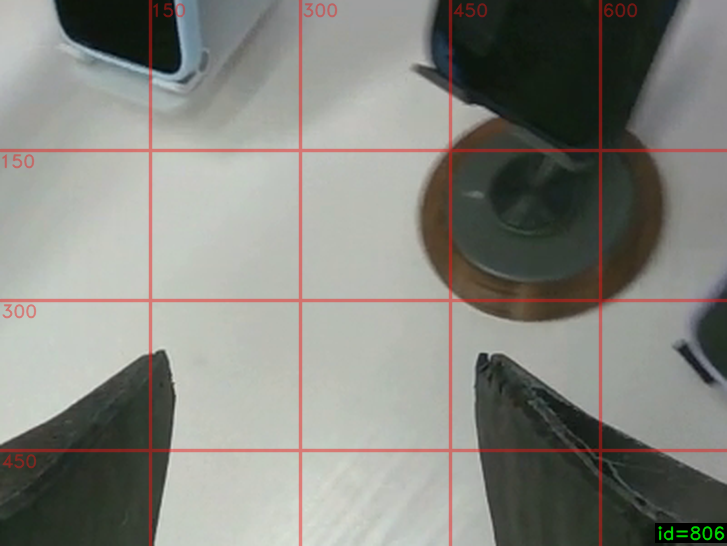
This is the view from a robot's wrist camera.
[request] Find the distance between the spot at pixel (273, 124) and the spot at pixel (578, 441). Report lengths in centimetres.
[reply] Measured in 3D, the distance from the spot at pixel (273, 124) to the spot at pixel (578, 441) is 29.6cm.
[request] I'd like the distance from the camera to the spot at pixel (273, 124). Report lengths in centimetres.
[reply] The spot at pixel (273, 124) appears at a camera distance of 37.3cm.
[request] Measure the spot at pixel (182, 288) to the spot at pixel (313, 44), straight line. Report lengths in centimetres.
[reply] The actual distance between the spot at pixel (182, 288) and the spot at pixel (313, 44) is close to 13.8cm.
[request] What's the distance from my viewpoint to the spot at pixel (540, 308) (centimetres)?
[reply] The spot at pixel (540, 308) is at a depth of 29.0cm.
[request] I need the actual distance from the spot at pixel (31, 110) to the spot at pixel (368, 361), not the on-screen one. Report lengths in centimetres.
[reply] Taking depth into account, the spot at pixel (31, 110) and the spot at pixel (368, 361) are 25.6cm apart.
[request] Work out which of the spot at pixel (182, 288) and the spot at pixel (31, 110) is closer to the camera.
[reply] Comparing the spot at pixel (182, 288) and the spot at pixel (31, 110), the smaller distance from the camera belongs to the spot at pixel (182, 288).
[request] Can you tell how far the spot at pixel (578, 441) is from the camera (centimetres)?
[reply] The scene depth at the spot at pixel (578, 441) is 10.0cm.
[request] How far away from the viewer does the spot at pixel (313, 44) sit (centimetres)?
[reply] The depth of the spot at pixel (313, 44) is 38.8cm.
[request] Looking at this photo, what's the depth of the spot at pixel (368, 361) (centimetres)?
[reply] From where the picture was taken, the spot at pixel (368, 361) is about 30.6cm away.
